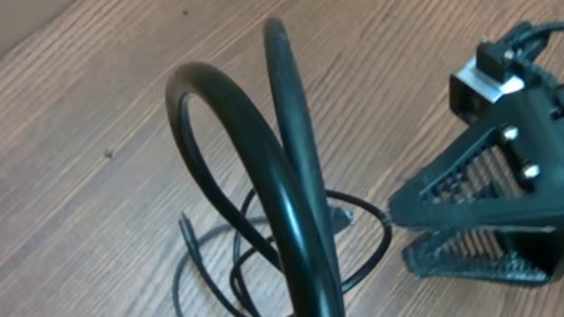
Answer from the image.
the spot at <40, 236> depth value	17.7 in
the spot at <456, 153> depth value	8.6 in
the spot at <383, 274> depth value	17.3 in
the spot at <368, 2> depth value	22.8 in
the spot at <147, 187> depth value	18.5 in
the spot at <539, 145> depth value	7.9 in
